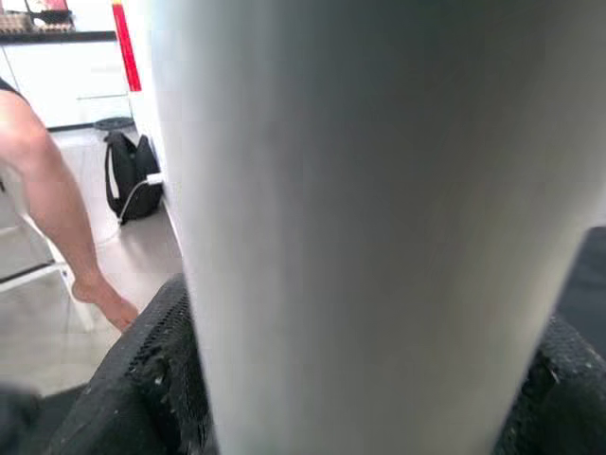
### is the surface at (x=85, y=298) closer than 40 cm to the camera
no

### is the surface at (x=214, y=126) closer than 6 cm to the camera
yes

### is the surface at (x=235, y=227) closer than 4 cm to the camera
no

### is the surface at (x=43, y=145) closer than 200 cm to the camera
yes

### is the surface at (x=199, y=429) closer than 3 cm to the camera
no

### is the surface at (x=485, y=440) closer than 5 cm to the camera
no

